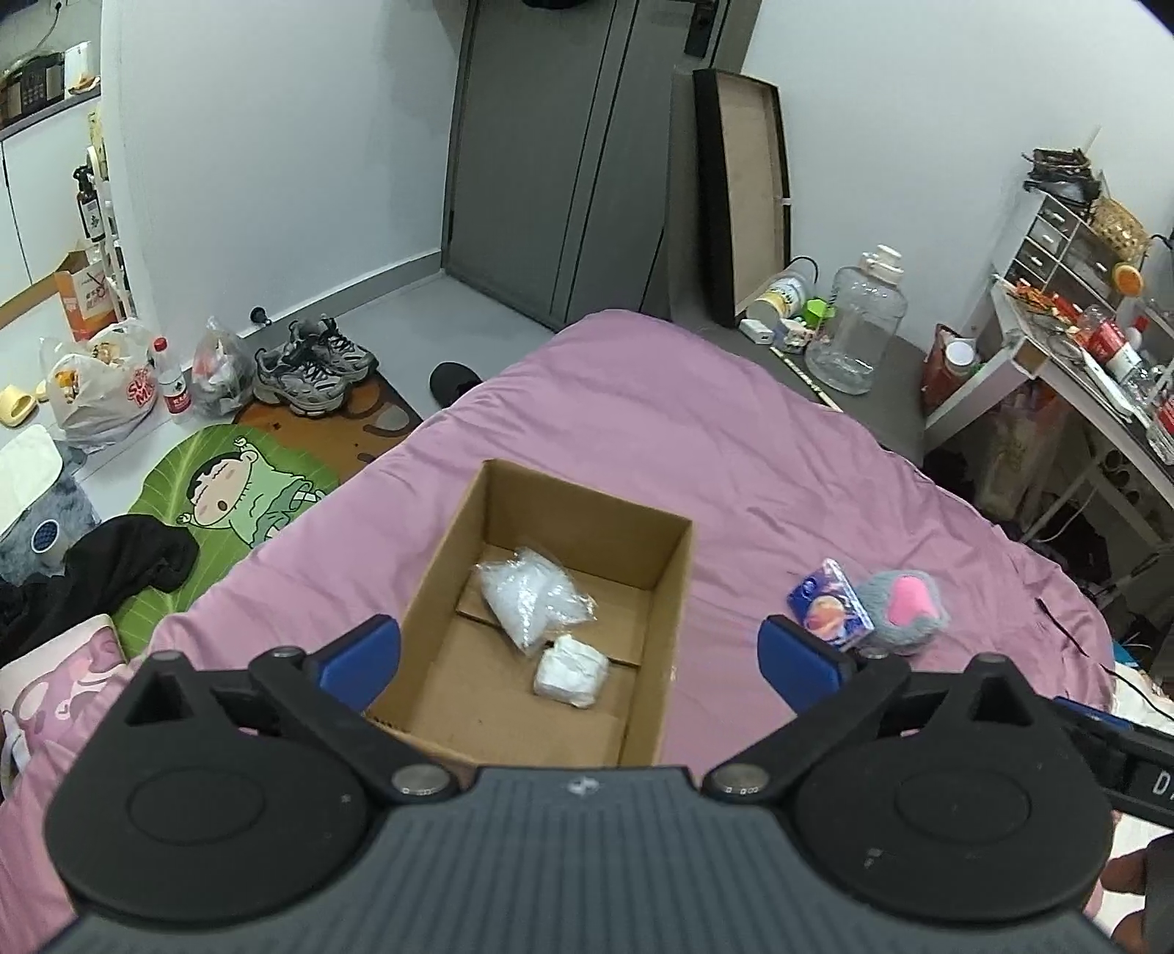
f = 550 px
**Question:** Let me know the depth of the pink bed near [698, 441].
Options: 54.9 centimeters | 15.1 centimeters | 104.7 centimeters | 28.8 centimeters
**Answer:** 54.9 centimeters

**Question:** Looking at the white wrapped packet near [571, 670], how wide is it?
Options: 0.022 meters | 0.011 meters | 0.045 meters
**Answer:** 0.045 meters

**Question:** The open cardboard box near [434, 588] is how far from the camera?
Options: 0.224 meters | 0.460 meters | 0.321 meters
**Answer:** 0.321 meters

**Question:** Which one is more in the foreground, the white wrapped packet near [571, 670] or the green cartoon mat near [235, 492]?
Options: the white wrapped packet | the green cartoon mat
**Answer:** the white wrapped packet

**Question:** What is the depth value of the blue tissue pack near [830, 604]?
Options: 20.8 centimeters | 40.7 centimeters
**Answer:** 40.7 centimeters

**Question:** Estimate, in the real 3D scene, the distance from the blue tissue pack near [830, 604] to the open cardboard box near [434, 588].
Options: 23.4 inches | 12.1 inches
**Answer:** 12.1 inches

